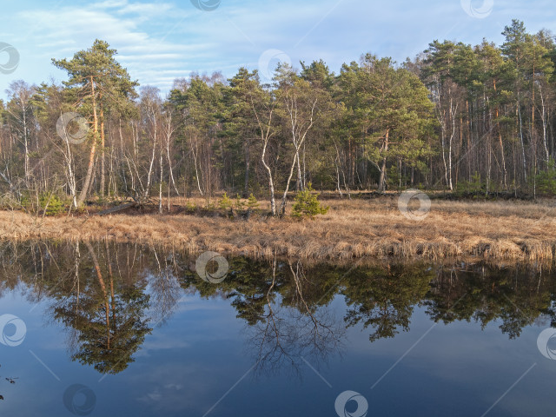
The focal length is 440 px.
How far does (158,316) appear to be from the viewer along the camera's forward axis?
443 inches

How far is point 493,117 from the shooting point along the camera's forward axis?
41066 mm

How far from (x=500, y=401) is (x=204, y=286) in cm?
949

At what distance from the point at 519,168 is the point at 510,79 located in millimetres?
7410

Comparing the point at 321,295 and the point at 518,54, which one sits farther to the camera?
the point at 518,54

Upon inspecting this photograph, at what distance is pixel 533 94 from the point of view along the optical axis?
35.8m

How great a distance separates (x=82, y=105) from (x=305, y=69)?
23.4 m

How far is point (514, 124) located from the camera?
37679 millimetres

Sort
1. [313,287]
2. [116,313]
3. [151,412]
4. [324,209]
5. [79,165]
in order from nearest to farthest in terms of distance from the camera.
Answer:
1. [151,412]
2. [116,313]
3. [313,287]
4. [324,209]
5. [79,165]

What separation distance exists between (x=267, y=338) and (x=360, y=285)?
15.2 ft

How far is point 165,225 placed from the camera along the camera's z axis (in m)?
22.8

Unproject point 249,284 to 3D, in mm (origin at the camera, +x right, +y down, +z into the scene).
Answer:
(-914, 2443, 14080)

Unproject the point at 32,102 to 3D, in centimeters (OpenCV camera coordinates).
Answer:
(-2358, -1014, 4151)

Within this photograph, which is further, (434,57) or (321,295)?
(434,57)

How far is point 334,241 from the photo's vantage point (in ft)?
58.2

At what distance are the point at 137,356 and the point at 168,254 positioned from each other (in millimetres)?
10492

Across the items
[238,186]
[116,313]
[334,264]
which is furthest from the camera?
[238,186]

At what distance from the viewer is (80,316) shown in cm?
1103

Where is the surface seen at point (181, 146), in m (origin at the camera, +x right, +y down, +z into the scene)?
(-10.02, -6.41, 45.17)

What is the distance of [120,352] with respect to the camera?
29.2 ft

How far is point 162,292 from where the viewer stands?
1338 centimetres

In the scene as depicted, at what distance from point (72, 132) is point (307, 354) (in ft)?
88.8

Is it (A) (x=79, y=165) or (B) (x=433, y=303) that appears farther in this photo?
(A) (x=79, y=165)
